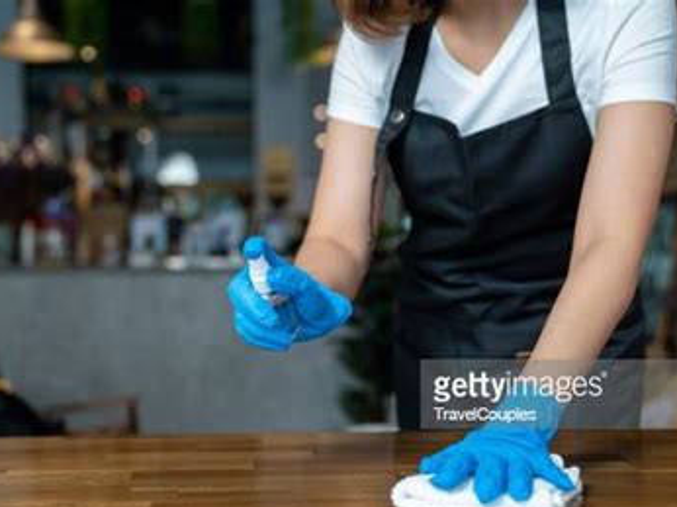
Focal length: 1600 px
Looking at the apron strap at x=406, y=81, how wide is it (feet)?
~0.1 feet.

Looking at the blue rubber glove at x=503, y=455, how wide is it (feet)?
~0.3 feet.

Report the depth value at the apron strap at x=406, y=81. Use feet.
~7.9 feet.

